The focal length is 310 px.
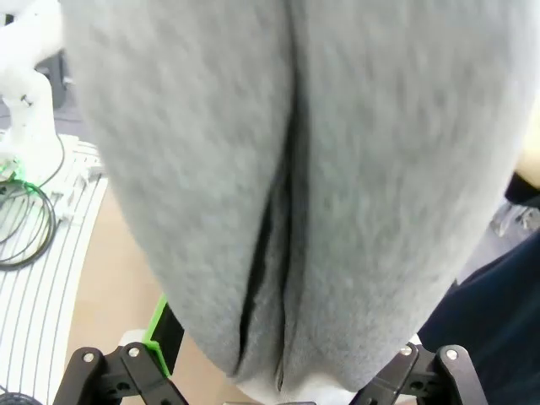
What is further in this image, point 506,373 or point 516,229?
point 516,229

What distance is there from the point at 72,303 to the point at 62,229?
0.18m

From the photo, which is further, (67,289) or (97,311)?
(67,289)

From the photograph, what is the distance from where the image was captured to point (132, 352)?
0.09 metres

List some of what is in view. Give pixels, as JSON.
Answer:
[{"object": "grey pants", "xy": [294, 169]}]

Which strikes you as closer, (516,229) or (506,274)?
(506,274)

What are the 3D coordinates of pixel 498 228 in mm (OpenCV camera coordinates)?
(2652, 200, 2869)

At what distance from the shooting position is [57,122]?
1681 mm

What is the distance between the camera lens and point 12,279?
44.6cm

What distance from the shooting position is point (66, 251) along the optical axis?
1.766ft

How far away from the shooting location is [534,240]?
372 mm

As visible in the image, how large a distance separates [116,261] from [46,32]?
1.522 ft

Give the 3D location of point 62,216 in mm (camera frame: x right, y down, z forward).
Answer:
(-461, 12, 568)

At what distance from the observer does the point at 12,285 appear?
1.440 ft

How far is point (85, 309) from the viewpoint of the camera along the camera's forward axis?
0.37 metres

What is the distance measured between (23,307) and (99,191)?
1.097 feet

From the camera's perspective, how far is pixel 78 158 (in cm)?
68.4

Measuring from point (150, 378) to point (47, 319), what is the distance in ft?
1.80
